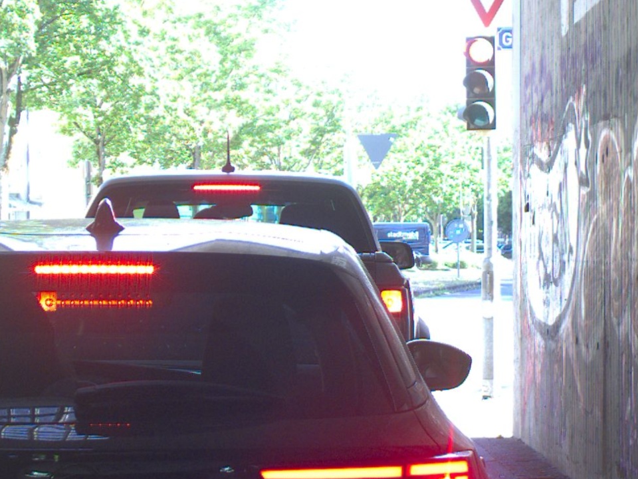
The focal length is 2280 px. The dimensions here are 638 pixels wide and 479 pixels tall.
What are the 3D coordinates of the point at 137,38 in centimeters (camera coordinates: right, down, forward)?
(-446, -489, 5602)

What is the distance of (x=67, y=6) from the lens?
57432 millimetres

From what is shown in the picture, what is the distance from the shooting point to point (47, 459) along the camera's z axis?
170 inches

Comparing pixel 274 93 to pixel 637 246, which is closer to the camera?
pixel 637 246

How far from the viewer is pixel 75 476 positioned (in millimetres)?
4257

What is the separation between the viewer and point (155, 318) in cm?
471

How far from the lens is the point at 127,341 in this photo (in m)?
4.80

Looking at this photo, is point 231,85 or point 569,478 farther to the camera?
point 231,85

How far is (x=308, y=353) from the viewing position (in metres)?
4.68

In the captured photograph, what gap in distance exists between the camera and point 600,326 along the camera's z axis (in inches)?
502

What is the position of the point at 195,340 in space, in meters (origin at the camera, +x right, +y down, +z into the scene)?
(-0.26, 0.21, 4.80)

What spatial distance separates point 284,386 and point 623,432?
25.2 ft

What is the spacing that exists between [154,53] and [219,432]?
2125 inches

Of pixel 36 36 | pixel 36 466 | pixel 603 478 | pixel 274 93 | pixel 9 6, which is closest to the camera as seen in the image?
pixel 36 466

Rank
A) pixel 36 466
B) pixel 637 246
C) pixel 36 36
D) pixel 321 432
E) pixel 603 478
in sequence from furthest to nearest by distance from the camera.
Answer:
pixel 36 36 > pixel 603 478 > pixel 637 246 > pixel 321 432 > pixel 36 466

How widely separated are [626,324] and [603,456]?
111cm

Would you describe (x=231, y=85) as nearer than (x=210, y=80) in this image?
No

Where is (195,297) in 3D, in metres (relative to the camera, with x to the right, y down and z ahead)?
(-0.26, 0.12, 4.75)

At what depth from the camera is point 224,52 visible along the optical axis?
6581cm

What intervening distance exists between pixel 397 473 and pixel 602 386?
8.42 m

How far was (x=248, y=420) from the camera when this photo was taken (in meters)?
4.52

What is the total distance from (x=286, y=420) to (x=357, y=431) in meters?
0.18

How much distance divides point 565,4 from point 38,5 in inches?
1623
